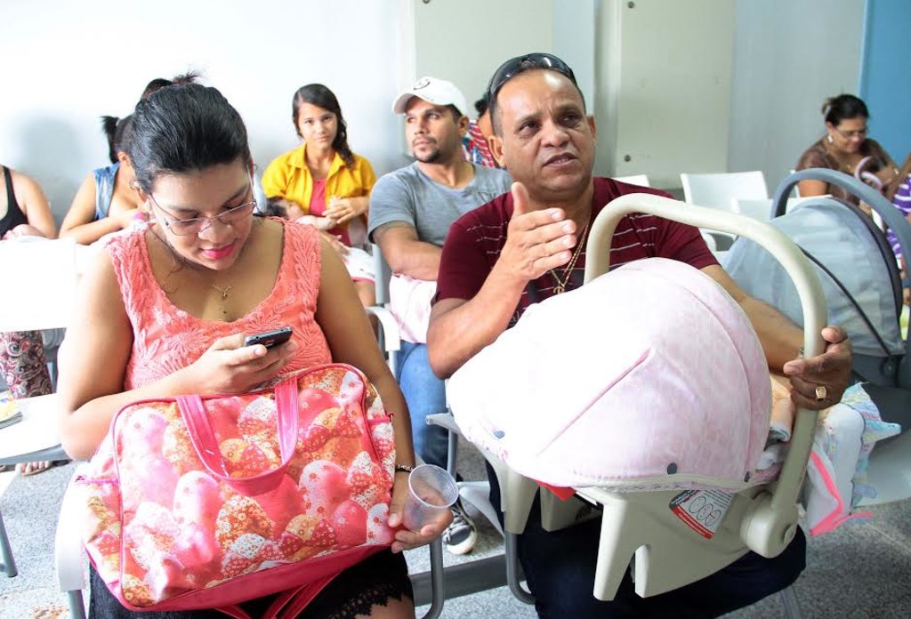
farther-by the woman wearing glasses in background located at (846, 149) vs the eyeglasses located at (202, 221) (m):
2.41
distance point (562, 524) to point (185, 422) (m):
0.56
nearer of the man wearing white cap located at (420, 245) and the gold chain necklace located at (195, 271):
gold chain necklace
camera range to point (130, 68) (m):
3.63
